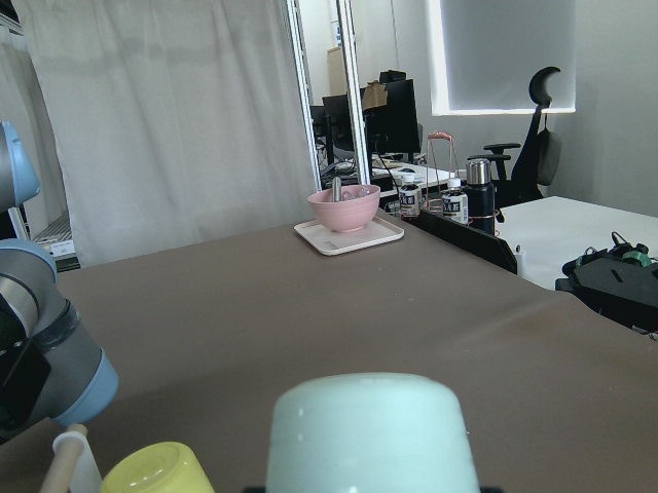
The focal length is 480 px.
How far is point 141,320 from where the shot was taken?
906mm

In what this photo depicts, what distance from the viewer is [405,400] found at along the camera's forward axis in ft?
0.370

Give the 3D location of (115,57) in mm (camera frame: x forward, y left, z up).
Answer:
(1714, 775, 680)

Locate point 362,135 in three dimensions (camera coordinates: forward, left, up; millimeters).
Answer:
(1421, -96, 329)

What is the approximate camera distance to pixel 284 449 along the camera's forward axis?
0.358ft

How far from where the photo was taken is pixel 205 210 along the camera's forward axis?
6.313 feet

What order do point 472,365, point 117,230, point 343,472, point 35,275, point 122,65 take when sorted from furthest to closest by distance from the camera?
1. point 117,230
2. point 122,65
3. point 472,365
4. point 35,275
5. point 343,472

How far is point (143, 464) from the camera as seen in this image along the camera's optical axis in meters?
0.292

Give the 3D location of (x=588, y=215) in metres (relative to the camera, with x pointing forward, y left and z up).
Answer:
(1.433, -0.779, 0.090)

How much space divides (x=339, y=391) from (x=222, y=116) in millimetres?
1890

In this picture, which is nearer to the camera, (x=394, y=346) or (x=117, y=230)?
(x=394, y=346)

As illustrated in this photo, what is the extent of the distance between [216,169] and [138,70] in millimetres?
452

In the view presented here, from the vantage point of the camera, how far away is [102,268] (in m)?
1.293

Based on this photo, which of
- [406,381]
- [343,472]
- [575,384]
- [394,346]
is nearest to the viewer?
[343,472]

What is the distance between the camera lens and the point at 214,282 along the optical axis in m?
1.047

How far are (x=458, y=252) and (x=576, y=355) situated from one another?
1.399 ft

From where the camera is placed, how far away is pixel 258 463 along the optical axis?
19.75 inches

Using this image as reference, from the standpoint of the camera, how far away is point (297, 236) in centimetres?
130.4

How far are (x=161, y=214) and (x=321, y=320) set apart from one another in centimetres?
128.9

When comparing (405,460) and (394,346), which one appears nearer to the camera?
(405,460)

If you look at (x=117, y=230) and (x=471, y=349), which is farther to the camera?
(x=117, y=230)

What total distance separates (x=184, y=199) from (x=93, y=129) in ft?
1.353

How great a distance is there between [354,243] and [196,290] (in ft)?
1.242
